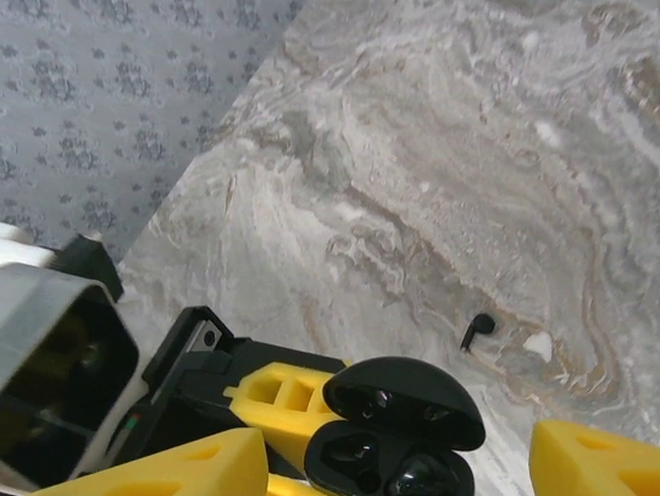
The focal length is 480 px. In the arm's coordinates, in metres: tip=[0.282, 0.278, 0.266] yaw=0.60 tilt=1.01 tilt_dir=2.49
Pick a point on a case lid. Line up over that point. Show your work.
Case lid: pixel (403, 396)
Going straight down, the gripper lands at: (474, 465)
Gap right in the picture ≈ -0.013 m
Gap up in the picture ≈ 0.018 m
Picture right, in the arm's axes = (cos(yaw), sin(yaw)) = (cos(0.60), sin(0.60)) = (0.825, 0.565)
Picture up, in the arm's axes = (-sin(yaw), cos(yaw)) = (-0.565, 0.825)
Move = gap right × picture right + gap up × picture up = -0.013 × (0.825, 0.565) + 0.018 × (-0.565, 0.825) = (-0.021, 0.008) m
Goal = tip + move = (0.282, 0.278) + (-0.021, 0.008) = (0.261, 0.286) m
Distance to move = √((-0.021)² + 0.008²) = 0.022 m
Lined up before moving (within 0.02 m)? 0.022 ≥ 0.02, so no
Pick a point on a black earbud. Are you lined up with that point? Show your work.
Black earbud: pixel (483, 325)
Going straight down, the gripper lands at: (474, 465)
Gap right in the picture ≈ -0.047 m
Gap up in the picture ≈ 0.115 m
Picture right, in the arm's axes = (cos(yaw), sin(yaw)) = (cos(0.60), sin(0.60)) = (0.825, 0.565)
Picture up, in the arm's axes = (-sin(yaw), cos(yaw)) = (-0.565, 0.825)
Move = gap right × picture right + gap up × picture up = -0.047 × (0.825, 0.565) + 0.115 × (-0.565, 0.825) = (-0.104, 0.068) m
Goal = tip + move = (0.282, 0.278) + (-0.104, 0.068) = (0.178, 0.346) m
Distance to move = √((-0.104)² + 0.068²) = 0.124 m
Lined up (within 0.02 m)? 0.124 ≥ 0.02, so no
